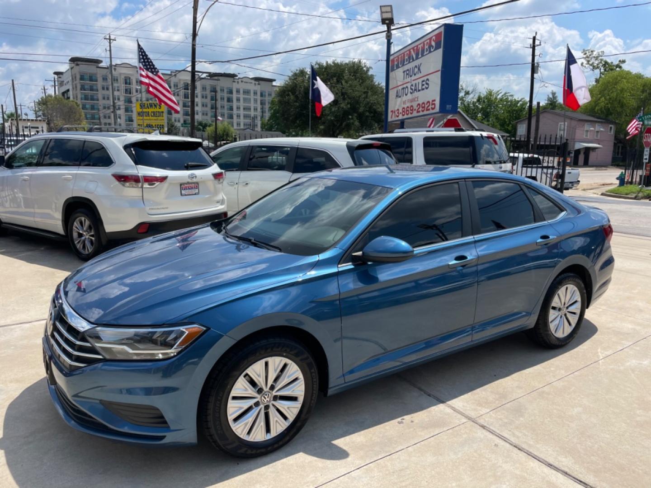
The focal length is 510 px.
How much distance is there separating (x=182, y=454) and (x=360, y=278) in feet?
4.62

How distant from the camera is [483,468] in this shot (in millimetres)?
2770

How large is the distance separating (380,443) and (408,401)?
0.56m

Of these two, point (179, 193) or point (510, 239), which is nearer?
point (510, 239)

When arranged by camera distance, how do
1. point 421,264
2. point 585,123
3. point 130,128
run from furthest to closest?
point 585,123, point 130,128, point 421,264

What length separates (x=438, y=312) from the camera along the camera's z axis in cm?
340

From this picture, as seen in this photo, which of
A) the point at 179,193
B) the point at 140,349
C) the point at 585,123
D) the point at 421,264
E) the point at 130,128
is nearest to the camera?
the point at 140,349

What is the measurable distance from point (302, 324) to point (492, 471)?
1296 millimetres

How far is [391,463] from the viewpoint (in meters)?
2.79

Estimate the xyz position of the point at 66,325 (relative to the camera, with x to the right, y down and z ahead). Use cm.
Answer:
(-140, 44, 275)

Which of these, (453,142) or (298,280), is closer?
(298,280)

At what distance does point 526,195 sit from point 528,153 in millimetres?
13113

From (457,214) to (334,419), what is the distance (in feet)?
5.46

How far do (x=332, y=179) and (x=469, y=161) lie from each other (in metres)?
6.29

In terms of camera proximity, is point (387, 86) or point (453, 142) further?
point (387, 86)

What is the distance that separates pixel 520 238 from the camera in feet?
12.9

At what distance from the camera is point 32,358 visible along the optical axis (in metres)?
3.98

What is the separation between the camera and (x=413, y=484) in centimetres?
262

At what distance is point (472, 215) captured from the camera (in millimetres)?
3762

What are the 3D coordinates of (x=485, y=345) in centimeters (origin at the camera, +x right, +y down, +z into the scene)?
(142, 90, 452)

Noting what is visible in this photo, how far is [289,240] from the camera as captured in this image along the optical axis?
3.33m

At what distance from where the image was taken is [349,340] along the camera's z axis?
3002 mm

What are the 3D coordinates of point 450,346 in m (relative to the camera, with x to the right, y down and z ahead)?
(0.87, 0.72, 3.56)
